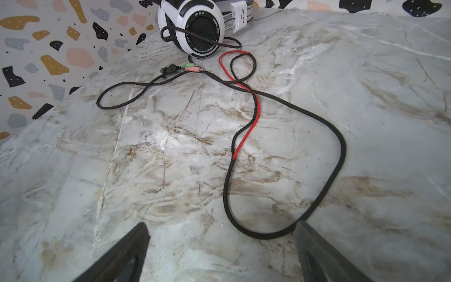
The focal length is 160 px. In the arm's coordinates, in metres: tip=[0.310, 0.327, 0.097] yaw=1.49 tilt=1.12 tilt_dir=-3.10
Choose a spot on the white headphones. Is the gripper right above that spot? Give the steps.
White headphones: at (198, 29)
Where the gripper would land: (239, 243)
Error right in the picture: about -0.041 m
Error up in the picture: about 0.314 m
Picture right, in the arm's axes = (cos(yaw), sin(yaw)) = (cos(1.49), sin(1.49)) = (0.081, 0.997)
Picture up, in the arm's axes = (-sin(yaw), cos(yaw)) = (-0.997, 0.081)
Move = error right * picture right + error up * picture up = -0.041 * (0.081, 0.997) + 0.314 * (-0.997, 0.081) = (-0.316, -0.015) m
New position = tip + move = (0.310, 0.327) + (-0.316, -0.015) = (-0.006, 0.312) m
Distance to move = sqrt((-0.316)^2 + (-0.015)^2) = 0.316 m
Lined up (within 0.02 m)? 0.316 >= 0.02, so no
